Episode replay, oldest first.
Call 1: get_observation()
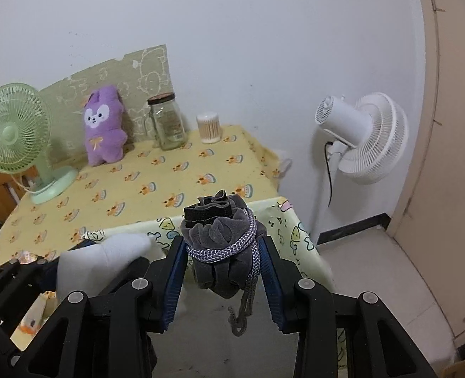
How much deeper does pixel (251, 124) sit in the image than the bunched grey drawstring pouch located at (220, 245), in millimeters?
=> 568 mm
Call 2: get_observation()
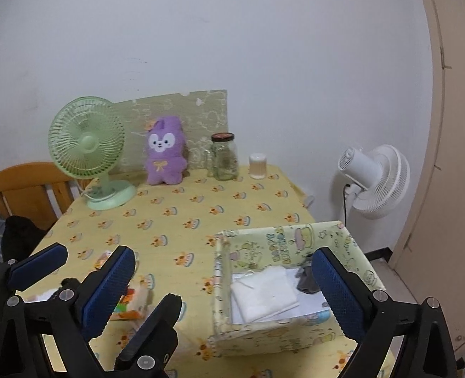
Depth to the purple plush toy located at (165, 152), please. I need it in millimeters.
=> 654 mm
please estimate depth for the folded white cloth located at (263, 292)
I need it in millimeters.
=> 280 mm
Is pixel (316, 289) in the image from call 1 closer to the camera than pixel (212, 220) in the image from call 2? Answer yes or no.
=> yes
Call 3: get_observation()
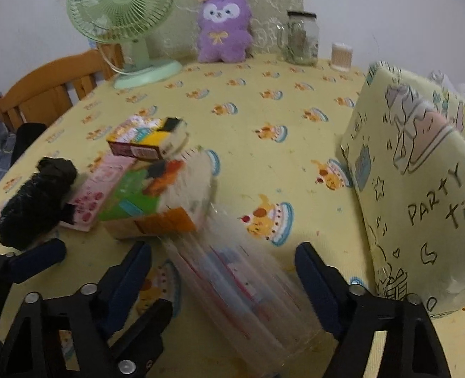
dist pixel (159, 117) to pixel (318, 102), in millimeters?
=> 230 mm
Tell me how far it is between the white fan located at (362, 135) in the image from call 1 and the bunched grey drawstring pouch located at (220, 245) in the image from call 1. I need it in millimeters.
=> 586 mm
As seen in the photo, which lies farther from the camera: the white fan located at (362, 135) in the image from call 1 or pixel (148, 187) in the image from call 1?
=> the white fan located at (362, 135) in the image from call 1
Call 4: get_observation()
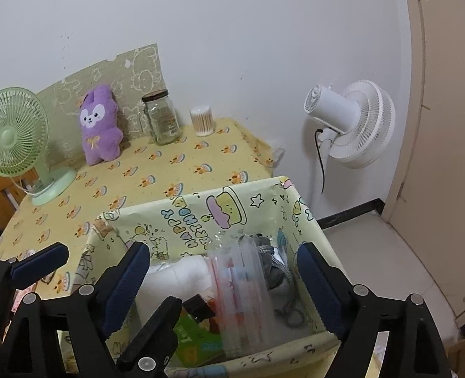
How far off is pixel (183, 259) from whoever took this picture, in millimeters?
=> 215 mm
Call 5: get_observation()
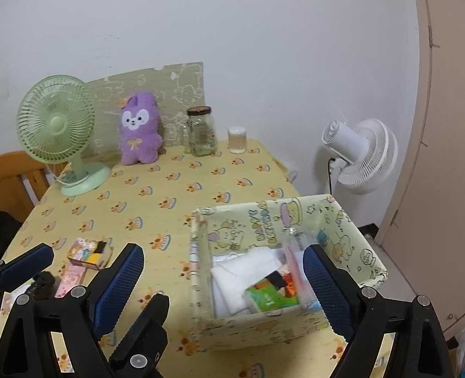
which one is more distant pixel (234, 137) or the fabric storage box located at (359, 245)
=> pixel (234, 137)
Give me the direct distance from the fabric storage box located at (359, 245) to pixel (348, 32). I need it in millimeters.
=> 824 mm
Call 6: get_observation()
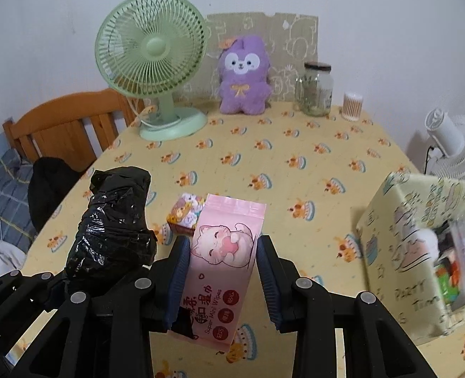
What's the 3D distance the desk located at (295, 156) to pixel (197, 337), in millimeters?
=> 346 mm
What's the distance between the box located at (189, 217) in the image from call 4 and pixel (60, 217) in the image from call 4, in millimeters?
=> 369 mm
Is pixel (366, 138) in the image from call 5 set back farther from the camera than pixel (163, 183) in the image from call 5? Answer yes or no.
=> yes
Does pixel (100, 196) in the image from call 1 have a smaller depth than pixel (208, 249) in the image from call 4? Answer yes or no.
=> no
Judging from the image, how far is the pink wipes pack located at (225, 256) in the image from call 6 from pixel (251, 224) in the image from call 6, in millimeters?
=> 25 mm
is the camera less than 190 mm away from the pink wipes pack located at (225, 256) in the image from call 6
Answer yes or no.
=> yes
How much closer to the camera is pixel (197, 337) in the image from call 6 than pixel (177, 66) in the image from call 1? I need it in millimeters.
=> 439 mm
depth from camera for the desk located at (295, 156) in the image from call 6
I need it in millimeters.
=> 385 mm
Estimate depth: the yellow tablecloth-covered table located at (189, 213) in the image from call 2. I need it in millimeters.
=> 537 mm
